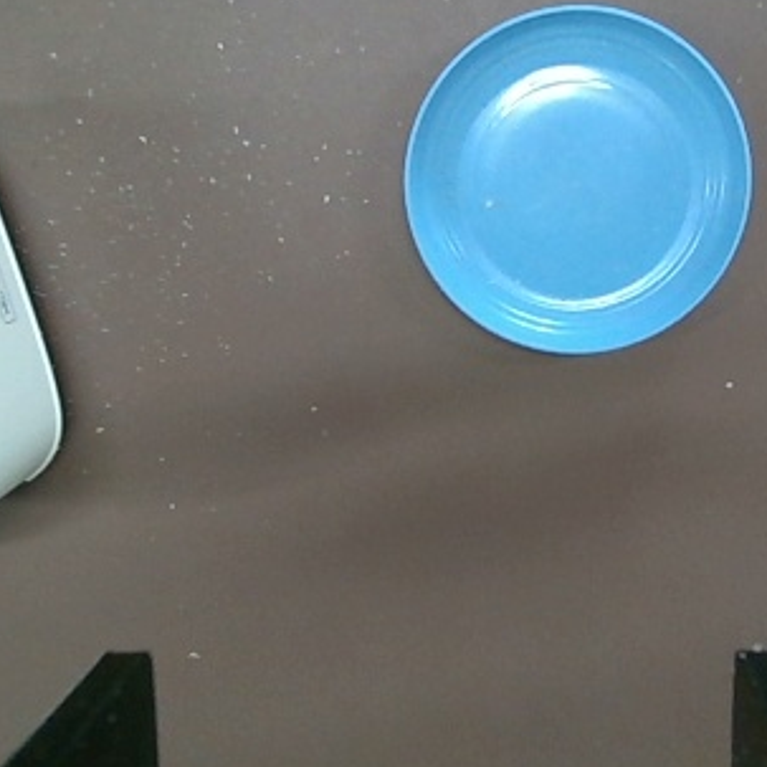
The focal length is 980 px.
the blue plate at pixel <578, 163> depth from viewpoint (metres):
0.57
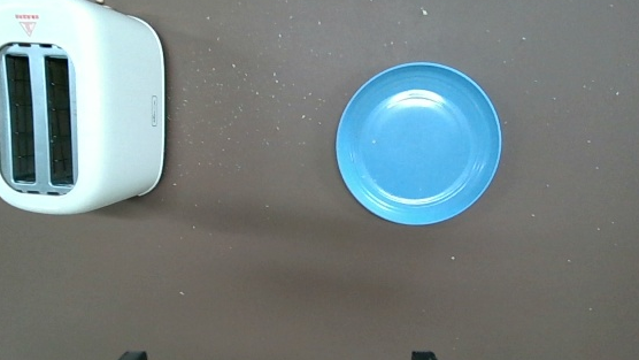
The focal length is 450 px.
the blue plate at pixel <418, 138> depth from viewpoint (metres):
0.56
